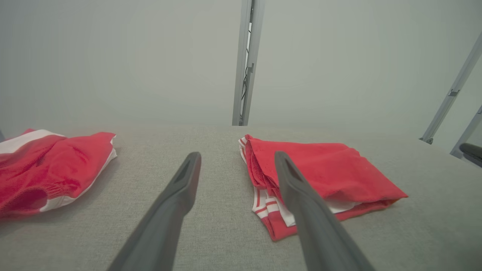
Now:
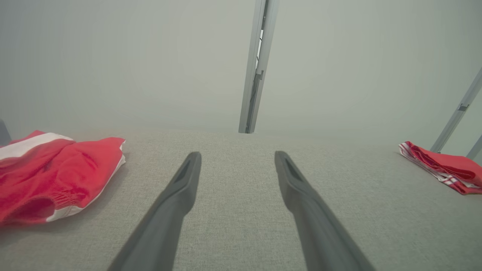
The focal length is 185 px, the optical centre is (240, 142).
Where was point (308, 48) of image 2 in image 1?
[297, 39]
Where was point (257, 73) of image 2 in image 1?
[247, 66]
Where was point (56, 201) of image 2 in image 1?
[48, 192]
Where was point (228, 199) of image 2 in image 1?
[216, 186]
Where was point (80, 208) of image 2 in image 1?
[72, 198]
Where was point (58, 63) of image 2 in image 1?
[49, 64]
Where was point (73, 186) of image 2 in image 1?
[65, 178]
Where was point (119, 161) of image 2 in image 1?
[109, 154]
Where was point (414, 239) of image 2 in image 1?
[397, 218]
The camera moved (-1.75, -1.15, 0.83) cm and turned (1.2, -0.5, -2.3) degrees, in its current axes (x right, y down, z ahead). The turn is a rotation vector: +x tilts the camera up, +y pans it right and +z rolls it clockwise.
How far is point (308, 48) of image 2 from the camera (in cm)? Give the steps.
In image 1: (297, 39)
Lens distortion: small
Corrected for the turn = (297, 39) rotated by (-1.2, 0.5, 2.3) degrees = (302, 46)
Shift in x = 302 - 308 = -6 px, too small to triangulate
Depth ≈ 66.7 cm
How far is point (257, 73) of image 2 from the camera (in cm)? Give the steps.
In image 1: (247, 66)
Lens distortion: small
Corrected for the turn = (247, 66) rotated by (-1.2, 0.5, 2.3) degrees = (251, 71)
Shift in x = 251 - 257 = -6 px, too small to triangulate
Depth ≈ 69.5 cm
